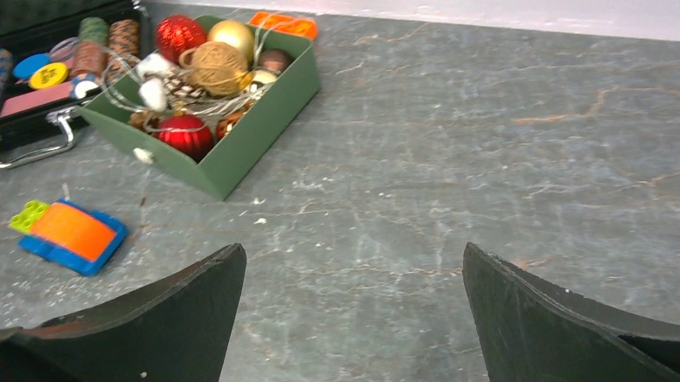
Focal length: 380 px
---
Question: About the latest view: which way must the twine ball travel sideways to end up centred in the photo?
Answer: right

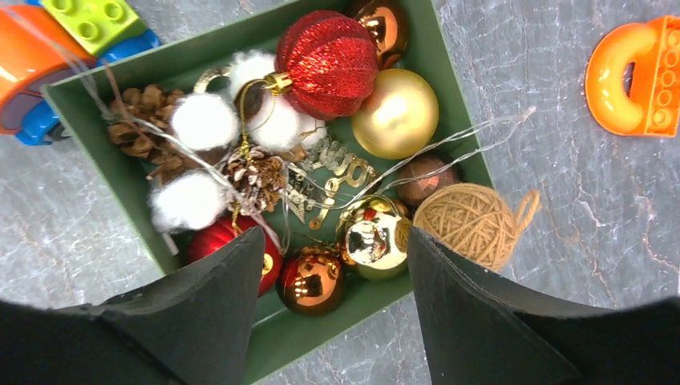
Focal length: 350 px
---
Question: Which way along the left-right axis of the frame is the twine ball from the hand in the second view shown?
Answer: right

